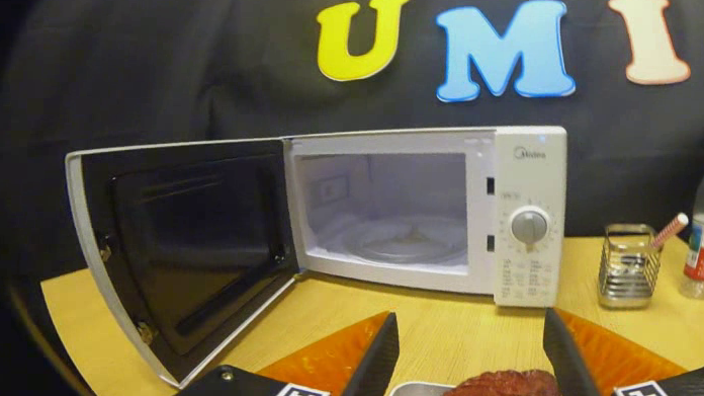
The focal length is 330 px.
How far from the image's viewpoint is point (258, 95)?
3.455 ft

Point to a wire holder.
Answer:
(628, 267)

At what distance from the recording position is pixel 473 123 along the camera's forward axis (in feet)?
2.369

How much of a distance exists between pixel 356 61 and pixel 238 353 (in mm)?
841

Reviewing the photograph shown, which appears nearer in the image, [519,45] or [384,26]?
[519,45]

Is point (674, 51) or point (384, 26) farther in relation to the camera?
point (384, 26)

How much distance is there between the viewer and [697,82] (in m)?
0.359

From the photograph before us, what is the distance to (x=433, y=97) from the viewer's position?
2.523ft

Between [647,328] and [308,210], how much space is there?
1.621 ft

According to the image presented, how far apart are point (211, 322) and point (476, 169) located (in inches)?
14.17

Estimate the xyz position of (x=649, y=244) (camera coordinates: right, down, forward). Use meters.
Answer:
(0.312, 0.066, 0.248)

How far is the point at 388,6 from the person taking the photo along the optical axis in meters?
0.804

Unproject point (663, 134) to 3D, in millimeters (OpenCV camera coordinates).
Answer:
(608, -150, 435)

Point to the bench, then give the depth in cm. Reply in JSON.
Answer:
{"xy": [464, 333], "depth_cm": 31.9}

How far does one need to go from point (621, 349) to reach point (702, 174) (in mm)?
683

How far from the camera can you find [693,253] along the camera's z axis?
230 millimetres

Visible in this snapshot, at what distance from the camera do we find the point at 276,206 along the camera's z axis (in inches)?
19.10

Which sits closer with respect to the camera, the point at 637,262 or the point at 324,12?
the point at 637,262

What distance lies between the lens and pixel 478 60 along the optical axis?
0.693 meters

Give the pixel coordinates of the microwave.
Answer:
(425, 212)
